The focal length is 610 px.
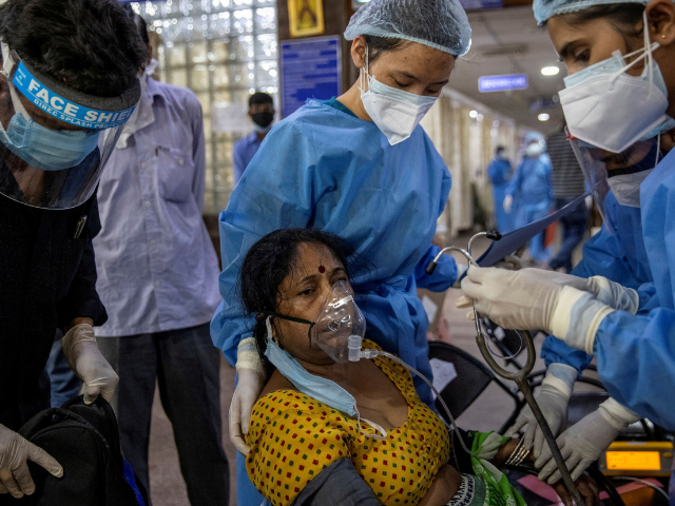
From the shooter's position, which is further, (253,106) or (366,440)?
(253,106)

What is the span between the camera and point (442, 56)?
4.89 feet

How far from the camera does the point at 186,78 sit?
4.46 m

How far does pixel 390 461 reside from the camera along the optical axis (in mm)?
1316

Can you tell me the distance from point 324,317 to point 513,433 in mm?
600

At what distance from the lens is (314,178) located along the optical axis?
4.79ft

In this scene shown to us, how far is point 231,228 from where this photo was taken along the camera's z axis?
149 cm

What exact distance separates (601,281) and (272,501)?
83cm

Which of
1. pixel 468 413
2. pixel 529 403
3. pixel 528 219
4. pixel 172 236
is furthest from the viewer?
pixel 528 219

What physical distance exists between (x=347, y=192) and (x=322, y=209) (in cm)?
8

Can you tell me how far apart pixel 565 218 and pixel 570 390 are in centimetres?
406

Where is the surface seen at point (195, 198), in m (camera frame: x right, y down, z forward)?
(-0.58, -0.22, 2.50)

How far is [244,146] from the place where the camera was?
3.93 m

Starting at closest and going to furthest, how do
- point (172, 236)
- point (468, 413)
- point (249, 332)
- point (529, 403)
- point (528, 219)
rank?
point (529, 403), point (249, 332), point (172, 236), point (468, 413), point (528, 219)

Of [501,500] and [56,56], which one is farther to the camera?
[501,500]

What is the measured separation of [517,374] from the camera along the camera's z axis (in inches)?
49.0

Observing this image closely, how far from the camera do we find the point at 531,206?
7.49 metres

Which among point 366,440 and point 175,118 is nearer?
point 366,440

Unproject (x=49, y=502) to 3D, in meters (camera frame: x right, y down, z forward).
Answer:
(-0.55, 0.48, 1.15)

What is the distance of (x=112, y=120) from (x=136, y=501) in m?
0.76

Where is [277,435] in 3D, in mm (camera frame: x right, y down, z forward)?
(-123, 376, 1256)

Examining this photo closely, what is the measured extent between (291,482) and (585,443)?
69cm

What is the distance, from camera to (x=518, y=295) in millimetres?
1093
